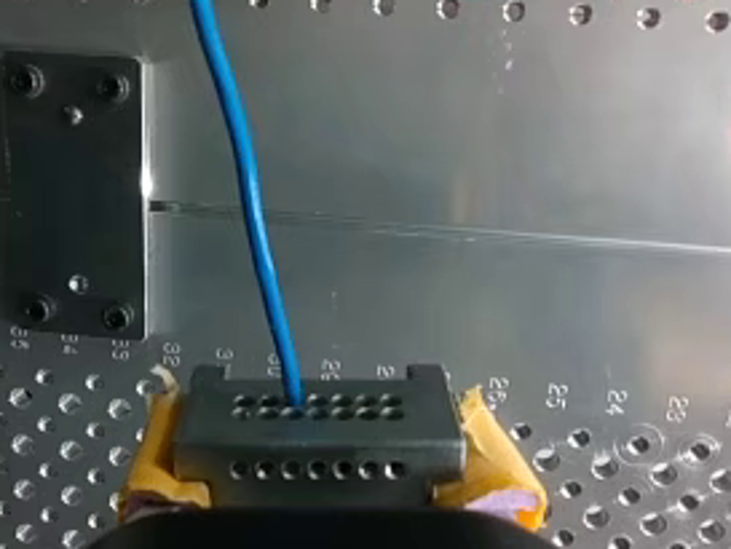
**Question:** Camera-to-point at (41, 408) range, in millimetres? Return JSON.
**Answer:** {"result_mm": 305}

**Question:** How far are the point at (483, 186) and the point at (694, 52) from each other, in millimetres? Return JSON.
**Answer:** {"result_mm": 73}

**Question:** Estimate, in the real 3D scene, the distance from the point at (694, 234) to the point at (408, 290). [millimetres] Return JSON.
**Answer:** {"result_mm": 93}

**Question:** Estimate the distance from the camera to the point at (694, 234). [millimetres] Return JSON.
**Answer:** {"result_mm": 270}

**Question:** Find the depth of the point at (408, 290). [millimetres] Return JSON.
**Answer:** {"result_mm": 282}

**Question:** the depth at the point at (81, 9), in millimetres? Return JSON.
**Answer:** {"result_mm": 266}

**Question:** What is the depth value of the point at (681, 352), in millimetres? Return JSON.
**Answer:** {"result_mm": 280}

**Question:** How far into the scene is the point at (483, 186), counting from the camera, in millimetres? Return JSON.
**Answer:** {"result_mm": 271}

